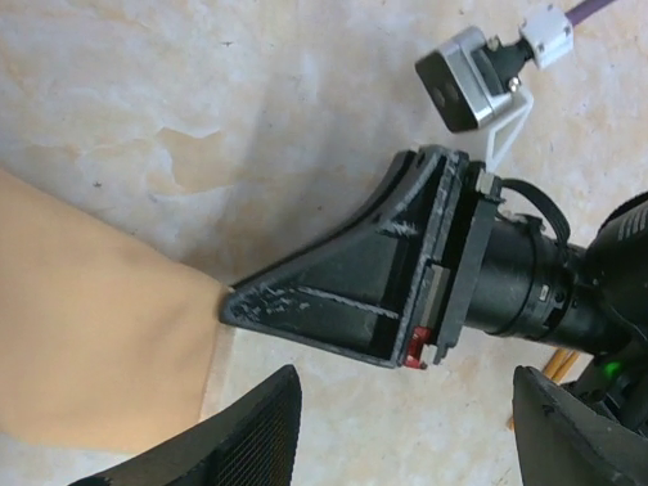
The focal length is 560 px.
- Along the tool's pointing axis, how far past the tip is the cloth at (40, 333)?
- 4.3cm.
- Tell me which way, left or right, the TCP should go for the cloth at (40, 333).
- Left.
